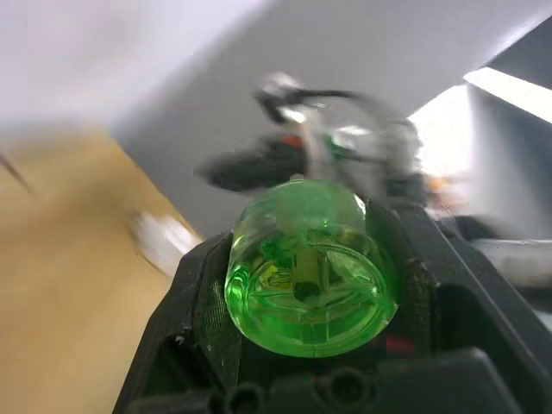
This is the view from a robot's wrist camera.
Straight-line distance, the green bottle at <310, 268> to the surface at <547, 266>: 353 mm.
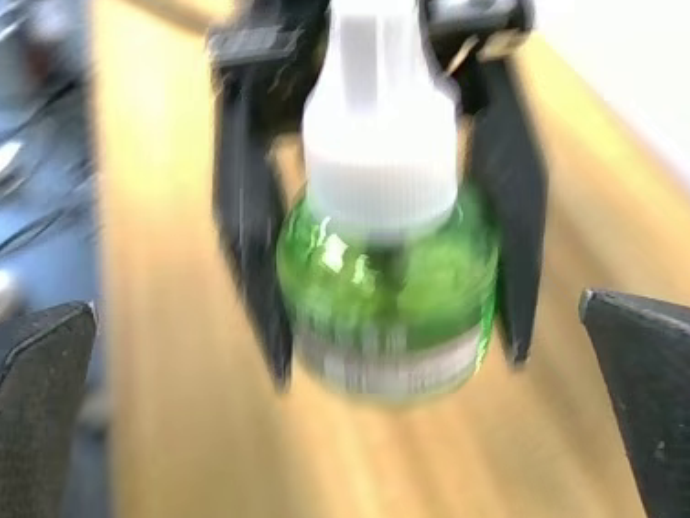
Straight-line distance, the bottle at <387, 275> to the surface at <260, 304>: 31 mm.
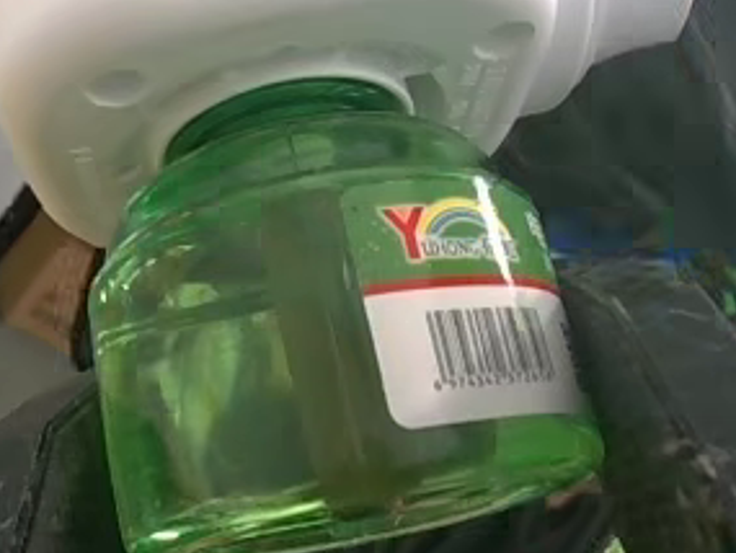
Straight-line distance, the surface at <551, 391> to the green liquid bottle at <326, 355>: 19 mm.
